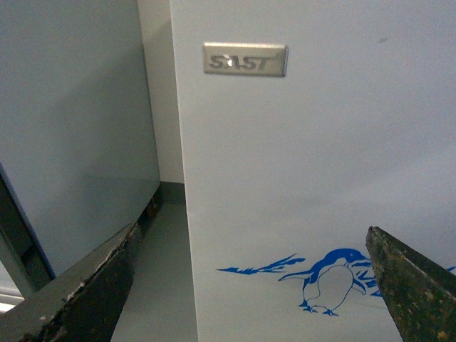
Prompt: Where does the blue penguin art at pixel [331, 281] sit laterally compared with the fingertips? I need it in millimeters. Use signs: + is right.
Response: 127

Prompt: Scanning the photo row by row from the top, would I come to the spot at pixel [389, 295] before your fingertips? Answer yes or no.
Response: no

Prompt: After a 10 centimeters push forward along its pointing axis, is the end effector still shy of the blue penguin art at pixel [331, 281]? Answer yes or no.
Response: yes

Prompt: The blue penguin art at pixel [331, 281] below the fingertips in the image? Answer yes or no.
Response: yes

